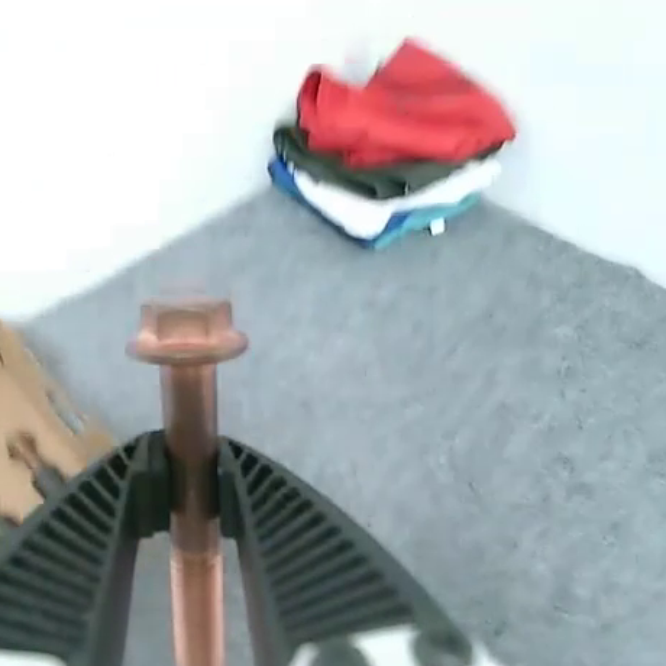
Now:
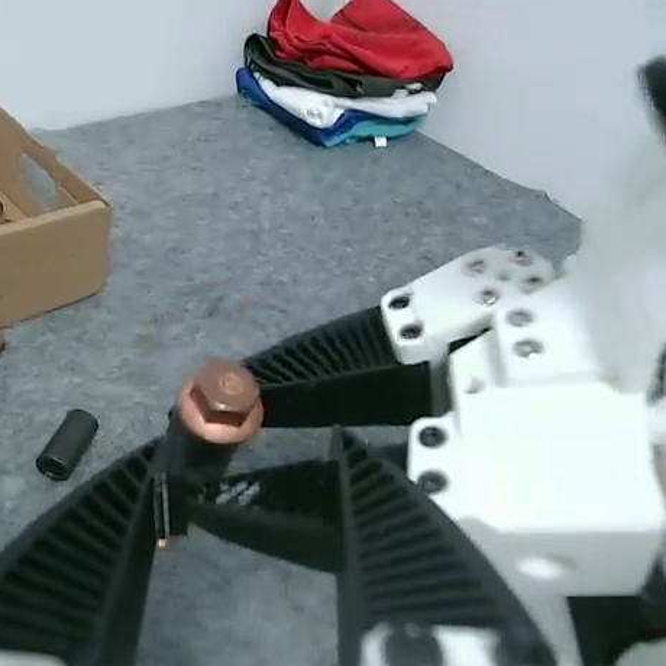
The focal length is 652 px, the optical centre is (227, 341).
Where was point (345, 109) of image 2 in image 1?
[392, 212]
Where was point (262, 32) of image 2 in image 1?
[292, 122]
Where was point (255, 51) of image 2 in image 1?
[286, 144]
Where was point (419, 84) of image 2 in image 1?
[476, 159]
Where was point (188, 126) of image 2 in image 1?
[221, 250]
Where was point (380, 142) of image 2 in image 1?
[437, 228]
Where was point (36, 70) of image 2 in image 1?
[52, 244]
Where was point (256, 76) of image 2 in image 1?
[291, 170]
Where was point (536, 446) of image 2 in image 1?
out of view
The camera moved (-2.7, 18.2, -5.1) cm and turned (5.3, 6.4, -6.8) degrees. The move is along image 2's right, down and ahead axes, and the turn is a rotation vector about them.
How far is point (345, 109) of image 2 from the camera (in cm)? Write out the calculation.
Same point in image 1: (392, 212)
Lens distortion: small
Corrected for the turn = (392, 212) rotated by (-5.3, -6.4, 6.8) degrees = (325, 291)
Shift in y = 291 − 109 = 182 px
Pixels from centre = 291 − 341 = -50 px
Depth = (focal length × move down − pixels from centre × move ahead) / shift = (652 × 18.2 − (-50) × (-5.1)) / 182 = (11866.4 − 255) / 182 = 11611.4 / 182 = 63.8 cm
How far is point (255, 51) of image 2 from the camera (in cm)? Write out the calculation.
Same point in image 1: (286, 144)
Lens distortion: small
Corrected for the turn = (286, 144) rotated by (-5.3, -6.4, 6.8) degrees = (231, 213)
Shift in y = 213 − 51 = 162 px
Pixels from centre = 213 − 341 = -128 px
Depth = (focal length × move down − pixels from centre × move ahead) / shift = (652 × 18.2 − (-128) × (-5.1)) / 162 = (11866.4 − 652.8) / 162 = 11213.6 / 162 = 69.2 cm
